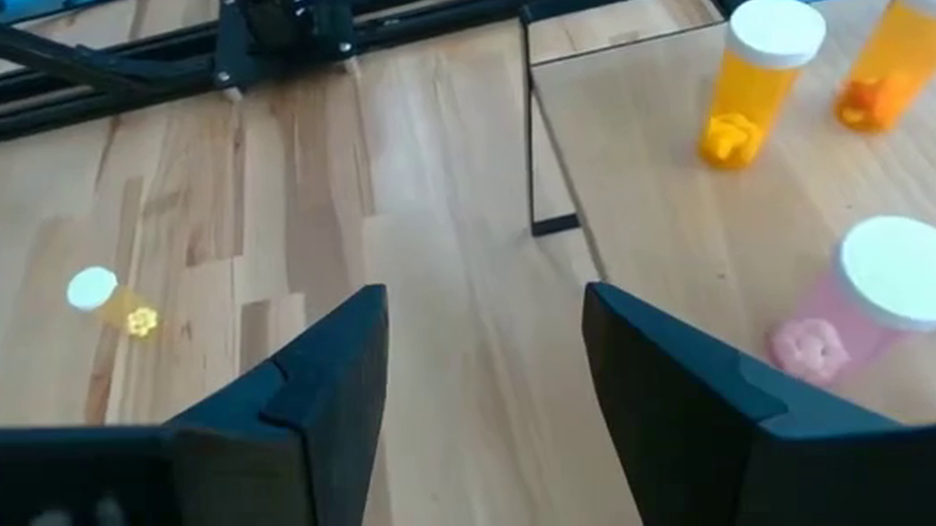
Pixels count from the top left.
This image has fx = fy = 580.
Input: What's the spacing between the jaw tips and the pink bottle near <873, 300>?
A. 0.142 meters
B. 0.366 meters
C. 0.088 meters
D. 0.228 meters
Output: C
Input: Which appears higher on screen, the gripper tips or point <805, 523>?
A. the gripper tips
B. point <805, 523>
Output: A
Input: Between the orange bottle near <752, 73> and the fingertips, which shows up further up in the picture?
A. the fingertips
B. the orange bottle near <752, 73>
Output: B
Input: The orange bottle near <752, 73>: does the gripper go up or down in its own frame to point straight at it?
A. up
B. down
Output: A
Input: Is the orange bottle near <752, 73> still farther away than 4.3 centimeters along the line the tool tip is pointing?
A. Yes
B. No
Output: A
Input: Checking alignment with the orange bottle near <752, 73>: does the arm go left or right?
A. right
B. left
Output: A
